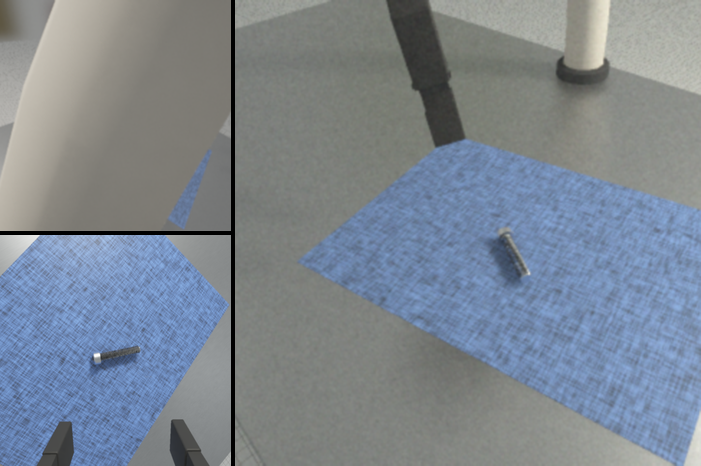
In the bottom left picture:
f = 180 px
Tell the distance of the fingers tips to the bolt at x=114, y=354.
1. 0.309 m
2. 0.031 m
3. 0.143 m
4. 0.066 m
3
